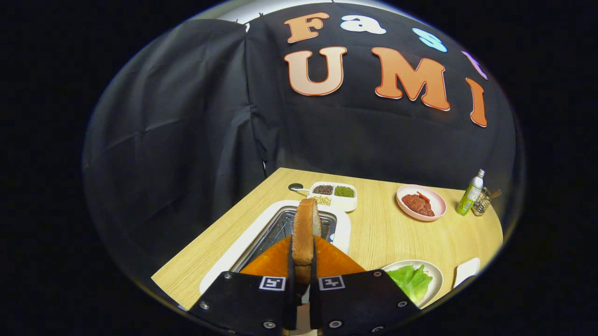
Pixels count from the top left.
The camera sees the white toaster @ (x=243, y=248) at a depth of 143 mm.
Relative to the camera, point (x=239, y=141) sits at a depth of 798 mm.
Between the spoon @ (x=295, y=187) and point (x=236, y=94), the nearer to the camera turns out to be the spoon @ (x=295, y=187).
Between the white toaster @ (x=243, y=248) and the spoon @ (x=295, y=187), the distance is 439 mm.
